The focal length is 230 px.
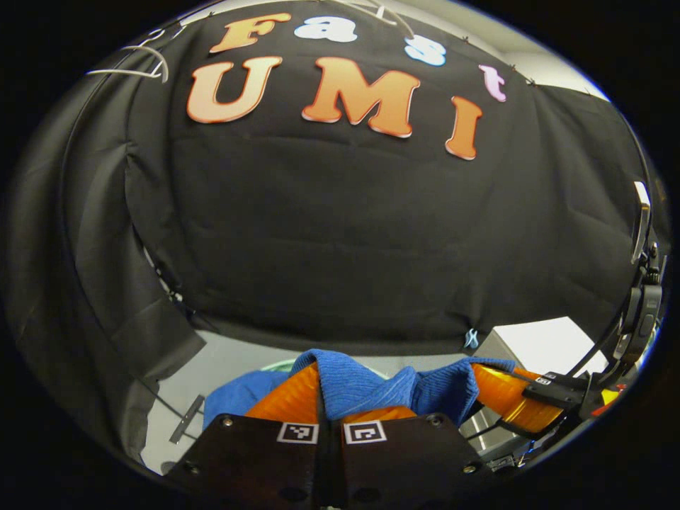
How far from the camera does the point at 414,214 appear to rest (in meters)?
0.691

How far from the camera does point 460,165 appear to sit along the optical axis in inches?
23.83

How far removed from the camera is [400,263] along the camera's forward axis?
0.771m

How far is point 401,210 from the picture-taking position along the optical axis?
0.690 metres

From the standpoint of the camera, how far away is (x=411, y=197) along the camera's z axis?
670 mm

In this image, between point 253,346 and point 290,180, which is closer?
point 290,180

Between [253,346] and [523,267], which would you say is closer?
[523,267]

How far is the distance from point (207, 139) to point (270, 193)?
30.9 centimetres

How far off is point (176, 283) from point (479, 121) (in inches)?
54.92

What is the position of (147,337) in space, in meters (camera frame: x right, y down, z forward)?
(-0.788, 0.385, 0.618)

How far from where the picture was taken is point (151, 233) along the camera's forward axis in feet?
2.158

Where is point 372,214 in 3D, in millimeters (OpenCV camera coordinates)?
(105, -147, 705)

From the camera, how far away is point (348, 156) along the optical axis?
630 mm

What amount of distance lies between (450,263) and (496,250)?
195 millimetres

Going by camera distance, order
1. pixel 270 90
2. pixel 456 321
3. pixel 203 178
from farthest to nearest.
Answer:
pixel 456 321 > pixel 203 178 > pixel 270 90

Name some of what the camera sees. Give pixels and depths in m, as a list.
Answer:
- blue knitted garment (367,390): 0.098 m

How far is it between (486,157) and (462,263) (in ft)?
1.448

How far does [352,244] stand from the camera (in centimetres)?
75.6
